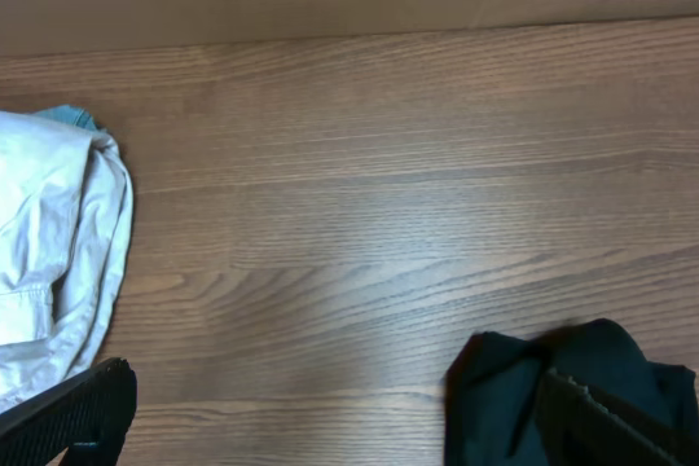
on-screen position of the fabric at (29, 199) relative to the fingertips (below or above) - Above.
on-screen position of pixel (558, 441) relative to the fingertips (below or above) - Below.
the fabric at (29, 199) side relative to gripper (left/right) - Left.
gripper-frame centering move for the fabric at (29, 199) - Left: 26 centimeters, down: 6 centimeters.
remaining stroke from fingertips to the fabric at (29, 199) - 26 centimeters.
